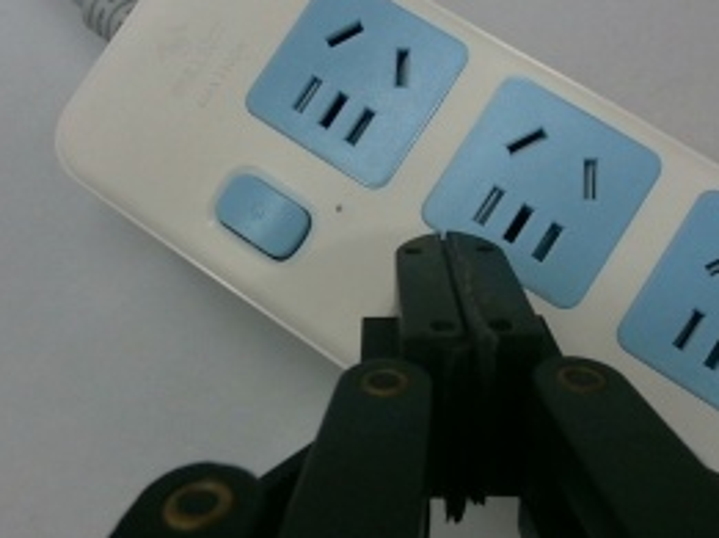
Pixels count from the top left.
> Scanning this photo from top to bottom, which of the power strip or the blue switch do you reach last?
The blue switch.
> Looking from the bottom of the picture upward, is the blue switch seen later than the power strip?
No.
